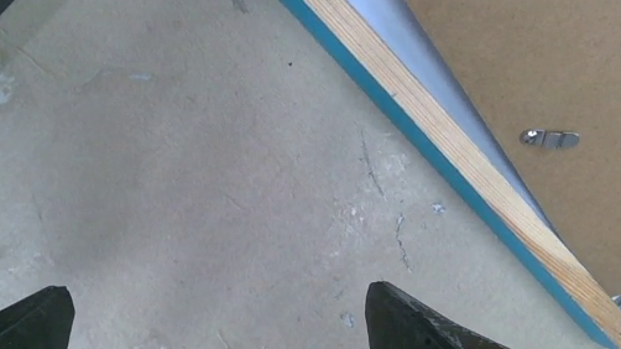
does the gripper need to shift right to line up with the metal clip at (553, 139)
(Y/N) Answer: Y
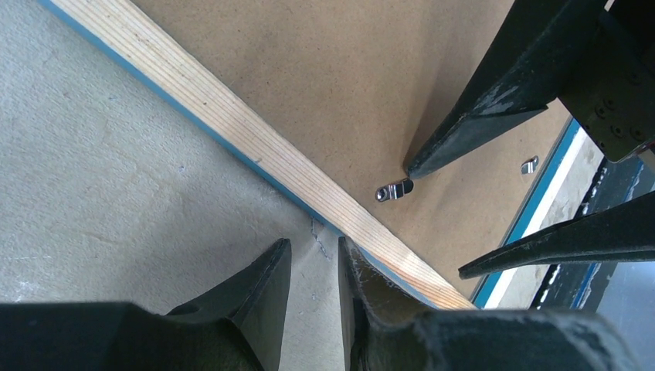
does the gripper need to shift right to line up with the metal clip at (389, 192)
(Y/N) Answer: Y
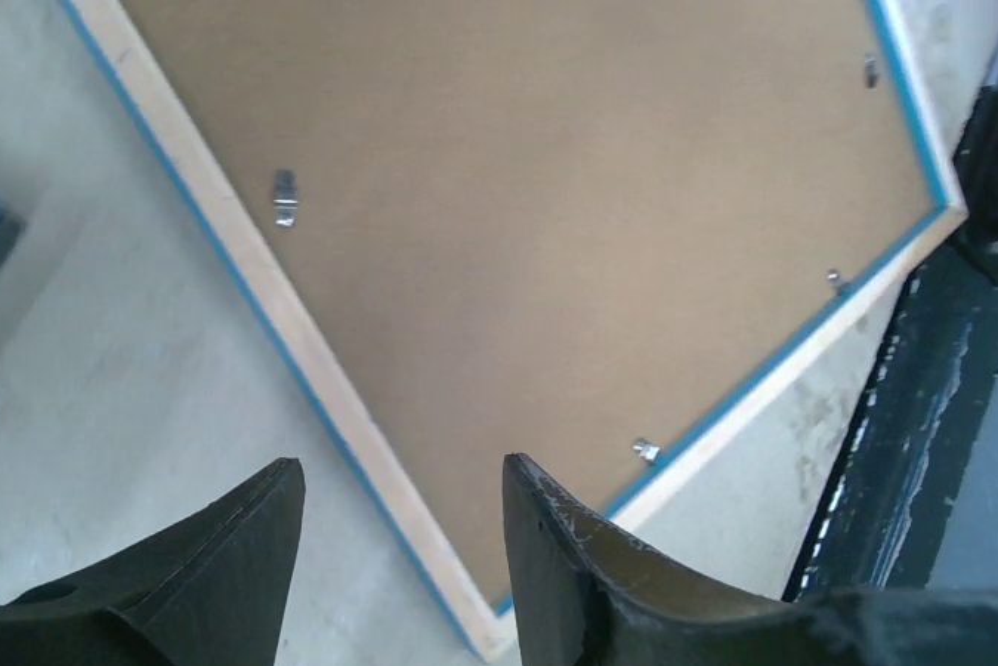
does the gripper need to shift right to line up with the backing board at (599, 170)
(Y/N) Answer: Y
